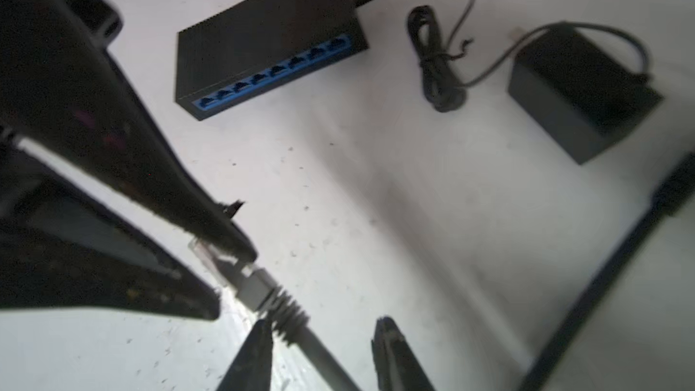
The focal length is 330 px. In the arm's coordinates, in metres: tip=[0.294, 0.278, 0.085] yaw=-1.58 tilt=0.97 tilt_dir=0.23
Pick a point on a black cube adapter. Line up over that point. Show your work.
Black cube adapter: pixel (584, 94)
Spot straight below the gripper: (322, 333)
Offset right in the picture ≈ 0.100 m
Offset up in the picture ≈ 0.078 m
Picture right, in the arm's axes = (cos(yaw), sin(yaw)) = (cos(-1.58), sin(-1.58)) = (-0.009, -1.000)
Picture up, in the arm's axes = (-sin(yaw), cos(yaw)) = (1.000, -0.009)
Move = offset right × picture right + offset up × picture up = 0.100 × (-0.009, -1.000) + 0.078 × (1.000, -0.009) = (0.077, -0.101) m
Target = tip + move = (0.294, 0.278) + (0.077, -0.101) = (0.371, 0.177) m
Length of the move = √(0.077² + (-0.101)²) = 0.127 m
Lined up before the move (within 0.02 m)? 0.127 ≥ 0.02, so no
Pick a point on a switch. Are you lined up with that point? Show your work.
Switch: pixel (269, 33)
Spot straight below the gripper: (322, 333)
Offset right in the picture ≈ -0.053 m
Offset up in the picture ≈ 0.167 m
Picture right, in the arm's axes = (cos(yaw), sin(yaw)) = (cos(-1.58), sin(-1.58)) = (-0.009, -1.000)
Picture up, in the arm's axes = (-sin(yaw), cos(yaw)) = (1.000, -0.009)
Move = offset right × picture right + offset up × picture up = -0.053 × (-0.009, -1.000) + 0.167 × (1.000, -0.009) = (0.167, 0.051) m
Target = tip + move = (0.294, 0.278) + (0.167, 0.051) = (0.461, 0.329) m
Length of the move = √(0.167² + 0.051²) = 0.175 m
Lined up (within 0.02 m)? 0.175 ≥ 0.02, so no
